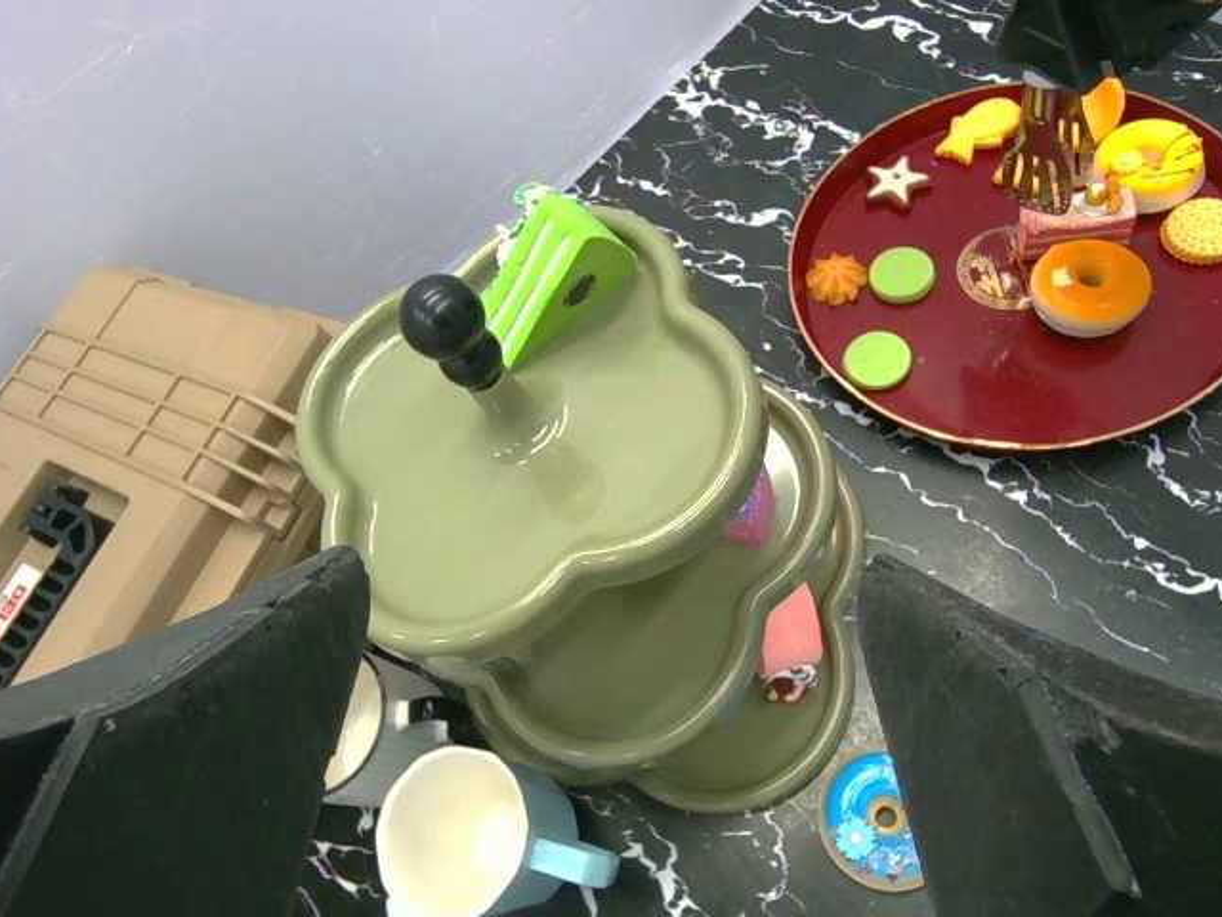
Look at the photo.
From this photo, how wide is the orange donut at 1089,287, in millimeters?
71 millimeters, roughly.
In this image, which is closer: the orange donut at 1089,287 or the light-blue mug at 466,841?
The light-blue mug is nearer.
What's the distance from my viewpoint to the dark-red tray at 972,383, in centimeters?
Maybe 54.1 centimeters.
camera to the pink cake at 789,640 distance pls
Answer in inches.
The depth is 17.9 inches.
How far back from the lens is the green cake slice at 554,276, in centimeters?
Roughly 32.2 centimeters.
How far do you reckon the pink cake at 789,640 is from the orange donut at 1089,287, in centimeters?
approx 29.4 centimeters
